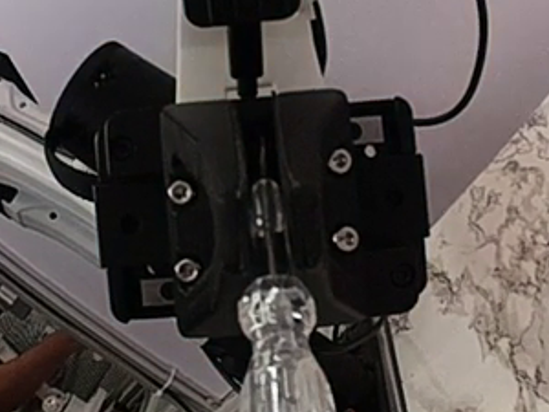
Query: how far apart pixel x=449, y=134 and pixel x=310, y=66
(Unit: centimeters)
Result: 50.7 centimeters
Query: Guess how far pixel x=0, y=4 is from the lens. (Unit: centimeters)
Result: 63.6 centimeters
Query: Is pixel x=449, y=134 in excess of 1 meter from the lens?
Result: no
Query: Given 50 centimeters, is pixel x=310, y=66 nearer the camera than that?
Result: yes
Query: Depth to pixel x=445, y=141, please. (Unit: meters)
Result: 0.675 meters
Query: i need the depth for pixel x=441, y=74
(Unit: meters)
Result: 0.649 meters
